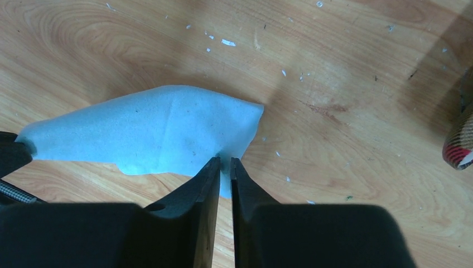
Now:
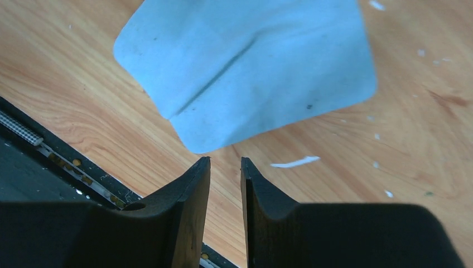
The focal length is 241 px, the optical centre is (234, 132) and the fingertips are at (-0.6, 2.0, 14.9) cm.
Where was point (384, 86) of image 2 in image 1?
[265, 109]
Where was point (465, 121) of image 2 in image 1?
[352, 124]
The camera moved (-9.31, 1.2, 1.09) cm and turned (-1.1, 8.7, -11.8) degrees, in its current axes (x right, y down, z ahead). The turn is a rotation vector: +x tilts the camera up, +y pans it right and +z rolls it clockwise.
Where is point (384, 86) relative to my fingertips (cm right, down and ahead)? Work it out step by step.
Match in image 1: (265, 109)
Lens distortion: small
Corrected for the turn = (265, 109) rotated by (1.1, -8.7, 11.8) degrees = (233, 108)
Parallax in x = 233 − 384 = -151 px
Pixels from centre = 233 − 234 = -1 px
Depth = (focal length × move right − pixels from centre × move ahead) ÷ parallax = (241 × (-9.31) − (-1) × 1.09) ÷ (-151) = (-2243.71 − (-1.09)) ÷ (-151) = -2242.62 ÷ (-151) = 14.9 cm
Right of the camera = (x − centre x) × depth ÷ focal length = (384 − 234) × 14.9 ÷ 241 = 9.3 cm
Down from the camera = (y − centre y) × depth ÷ focal length = (86 − 132) × 14.9 ÷ 241 = -2.8 cm
Offset = (right, down, depth) − fingertips = (9.3, -2.8, 14.9) − (-0.6, 2.0, 14.9) = (9.9, -4.8, 0.0) cm
Would the fingertips close on that exact spot? no
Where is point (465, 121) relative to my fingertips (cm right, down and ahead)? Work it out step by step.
Match in image 1: (352, 124)
Lens distortion: small
Corrected for the turn = (352, 124) rotated by (1.1, -8.7, 11.8) degrees = (309, 139)
Parallax in x = 309 − 465 = -156 px
Pixels from centre = 309 − 234 = 75 px
Depth = (focal length × move right − pixels from centre × move ahead) ÷ parallax = (241 × (-9.31) − 75 × 1.09) ÷ (-156) = (-2243.71 − 81.75) ÷ (-156) = -2325.46 ÷ (-156) = 14.9 cm
Right of the camera ≈ 14.5 cm
Down from the camera ≈ -0.7 cm
Offset = (right, down, depth) − fingertips = (14.5, -0.7, 14.9) − (-0.6, 2.0, 14.9) = (15.1, -2.7, 0.0) cm
Would the fingertips close on that exact spot? no
